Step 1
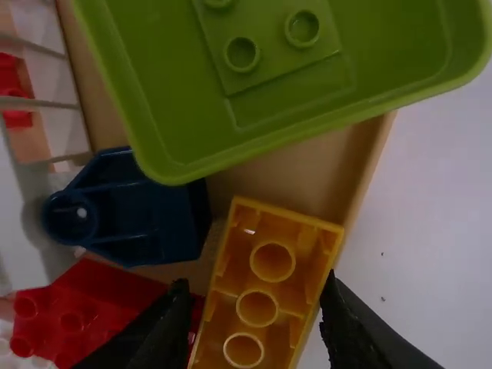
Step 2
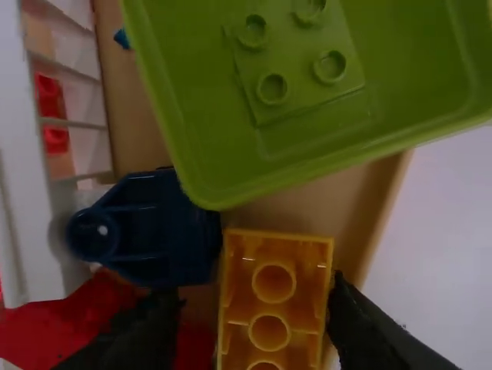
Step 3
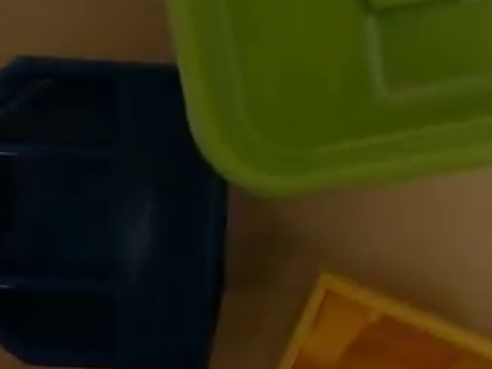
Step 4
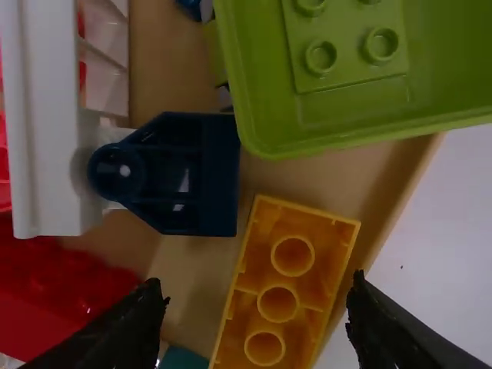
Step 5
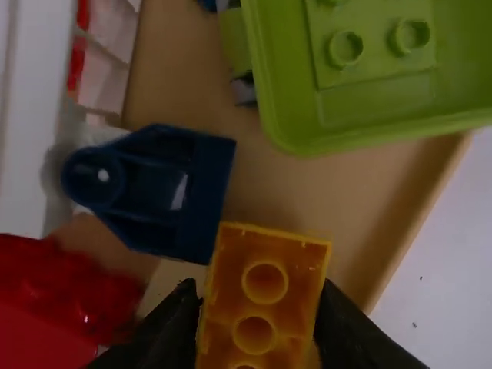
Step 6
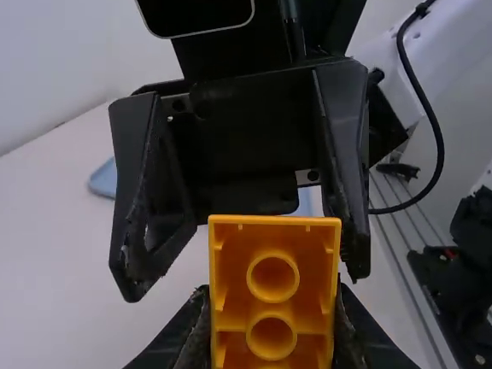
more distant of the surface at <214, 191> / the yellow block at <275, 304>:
The surface at <214, 191>.
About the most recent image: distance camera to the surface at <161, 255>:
106 mm.
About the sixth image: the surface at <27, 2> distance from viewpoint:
559 mm.
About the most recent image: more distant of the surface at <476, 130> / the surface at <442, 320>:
The surface at <476, 130>.
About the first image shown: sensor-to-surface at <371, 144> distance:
94 mm.
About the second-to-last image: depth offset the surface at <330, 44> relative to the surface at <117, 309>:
-25 mm.
